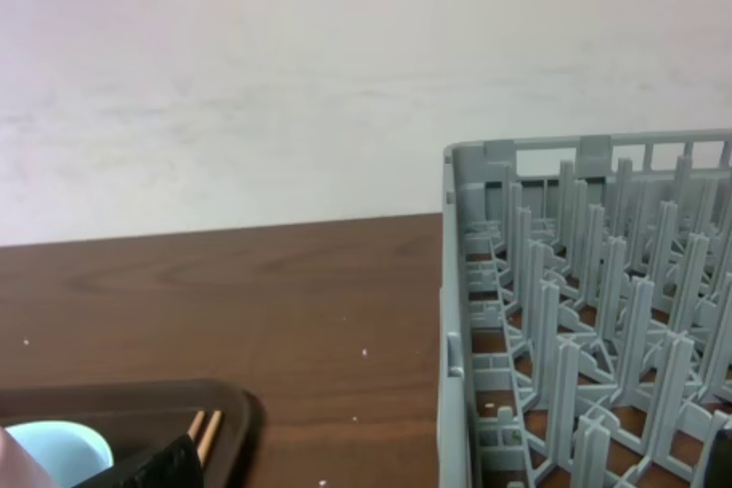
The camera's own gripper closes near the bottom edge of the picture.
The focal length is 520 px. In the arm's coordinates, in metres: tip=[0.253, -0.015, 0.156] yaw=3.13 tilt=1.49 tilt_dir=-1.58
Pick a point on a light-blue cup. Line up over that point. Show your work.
Light-blue cup: at (66, 447)
Where the gripper would land: below the picture
Offset right in the picture: about -0.207 m
Offset up in the picture: about 0.129 m
Picture right, in the arm's axes = (cos(yaw), sin(yaw)) = (cos(3.13), sin(3.13)) = (-1.000, 0.012)
Picture up, in the arm's axes = (-sin(yaw), cos(yaw)) = (-0.012, -1.000)
Move = offset right * picture right + offset up * picture up = -0.207 * (-1.000, 0.012) + 0.129 * (-0.012, -1.000) = (0.205, -0.131) m
Goal = tip + move = (0.253, -0.015) + (0.205, -0.131) = (0.458, -0.146) m
Length of the move = sqrt(0.205^2 + (-0.131)^2) = 0.243 m
Lined up already (within 0.02 m)? 0.243 >= 0.02, so no
